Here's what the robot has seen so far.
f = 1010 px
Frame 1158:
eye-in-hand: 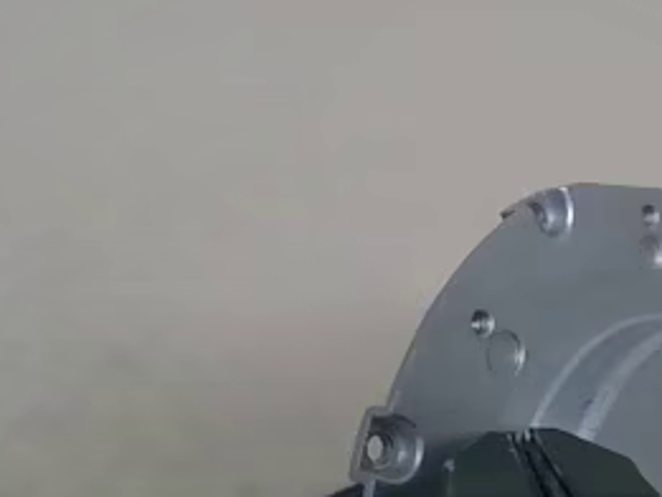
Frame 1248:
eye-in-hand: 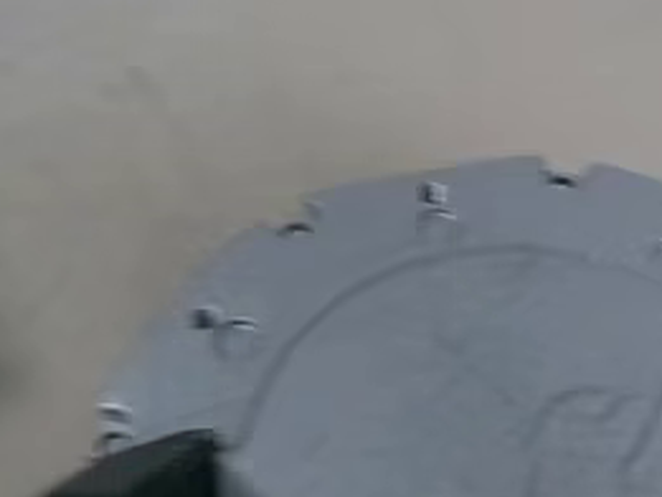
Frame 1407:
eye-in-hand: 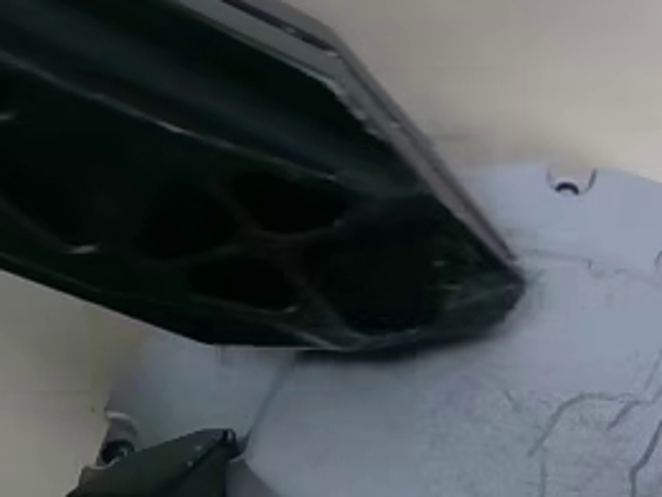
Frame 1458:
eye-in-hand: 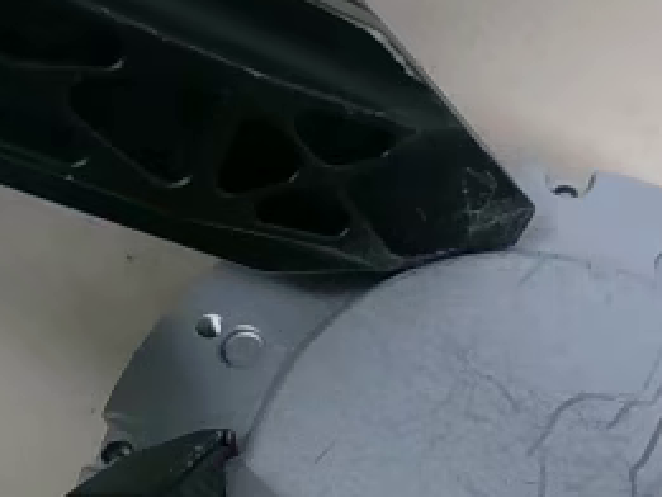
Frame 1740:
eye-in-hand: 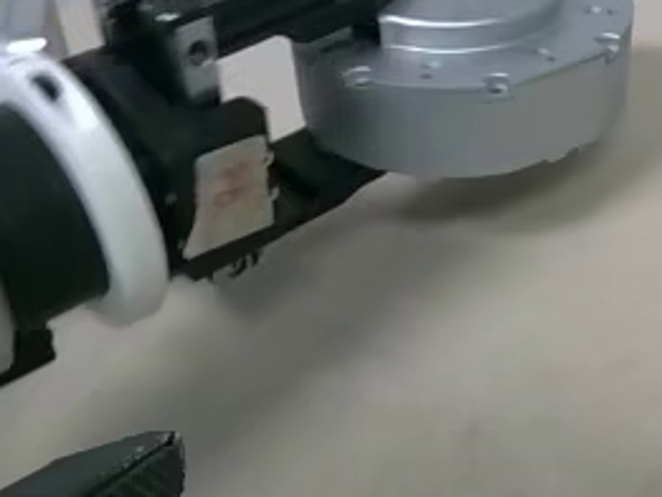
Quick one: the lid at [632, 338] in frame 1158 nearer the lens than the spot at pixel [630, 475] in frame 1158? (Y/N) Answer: N
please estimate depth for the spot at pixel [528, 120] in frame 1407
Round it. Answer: 0.16 meters, roughly.
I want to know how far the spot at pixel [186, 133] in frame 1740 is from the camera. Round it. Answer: Its depth is about 0.23 meters.
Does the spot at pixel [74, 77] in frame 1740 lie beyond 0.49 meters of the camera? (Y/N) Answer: N
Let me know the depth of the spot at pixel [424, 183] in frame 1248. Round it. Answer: Around 0.12 meters.
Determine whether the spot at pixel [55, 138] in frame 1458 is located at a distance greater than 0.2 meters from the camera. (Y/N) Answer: N
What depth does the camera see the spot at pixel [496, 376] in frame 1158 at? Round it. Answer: Close to 0.10 meters.
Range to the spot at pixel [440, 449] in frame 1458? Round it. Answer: Approximately 0.09 meters.
